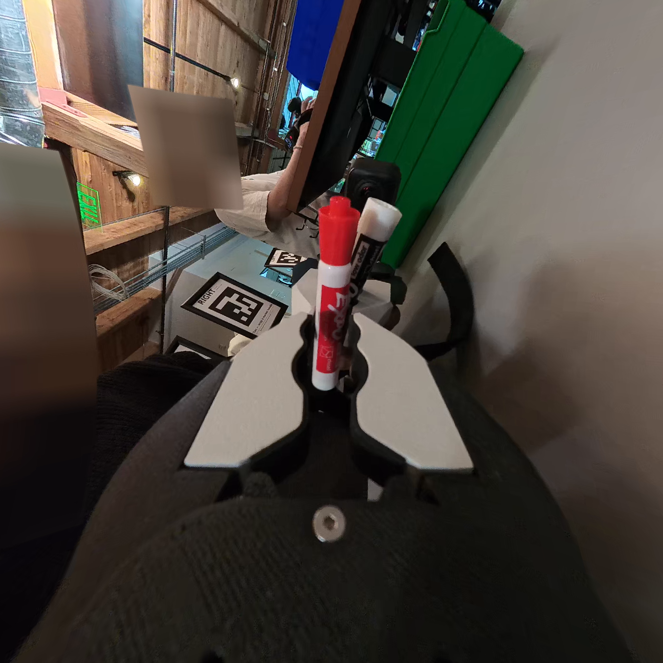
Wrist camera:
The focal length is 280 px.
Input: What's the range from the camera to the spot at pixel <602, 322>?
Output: 11 cm.
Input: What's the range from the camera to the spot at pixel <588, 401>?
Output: 10 cm.
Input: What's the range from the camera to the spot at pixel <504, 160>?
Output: 24 cm.
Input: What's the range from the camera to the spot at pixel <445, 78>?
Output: 30 cm.
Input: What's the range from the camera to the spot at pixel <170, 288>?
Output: 449 cm.
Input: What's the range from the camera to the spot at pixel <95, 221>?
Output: 279 cm.
